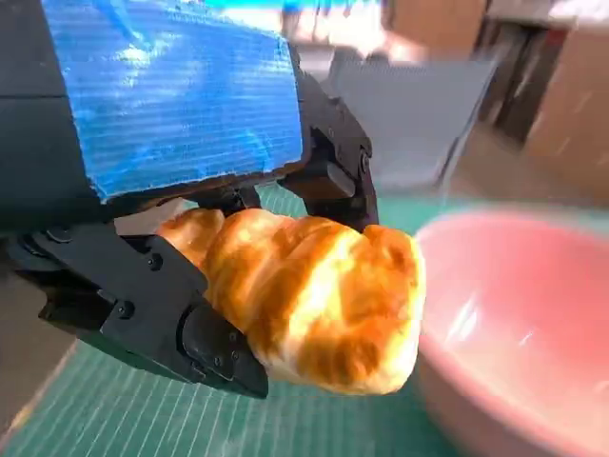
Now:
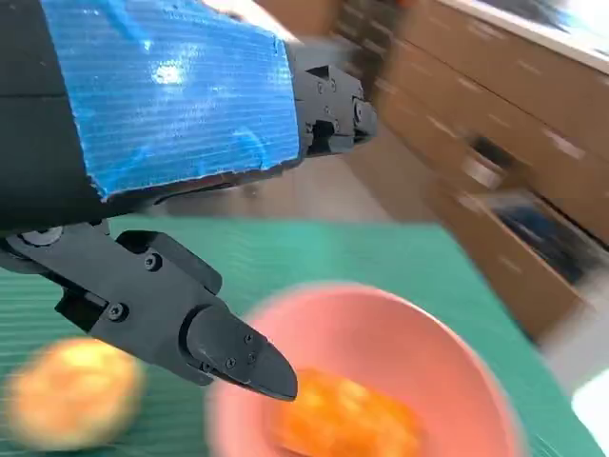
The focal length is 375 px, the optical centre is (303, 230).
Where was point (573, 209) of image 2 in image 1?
out of view
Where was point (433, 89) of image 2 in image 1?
[577, 108]
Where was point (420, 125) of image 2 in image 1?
[561, 148]
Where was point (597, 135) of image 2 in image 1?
out of view
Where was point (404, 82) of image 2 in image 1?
[540, 105]
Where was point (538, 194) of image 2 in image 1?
out of view
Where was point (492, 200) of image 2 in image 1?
out of view
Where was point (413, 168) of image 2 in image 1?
[553, 195]
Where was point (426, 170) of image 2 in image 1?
[571, 198]
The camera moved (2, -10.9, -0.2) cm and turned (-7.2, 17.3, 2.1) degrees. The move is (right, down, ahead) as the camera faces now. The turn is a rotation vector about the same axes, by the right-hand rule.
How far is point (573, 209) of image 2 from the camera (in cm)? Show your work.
In image 1: out of view, so can't triangulate
Depth by eye ≈ 136.3 cm
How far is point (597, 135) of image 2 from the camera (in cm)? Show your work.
In image 1: out of view, so can't triangulate
Depth by eye ≈ 127.8 cm
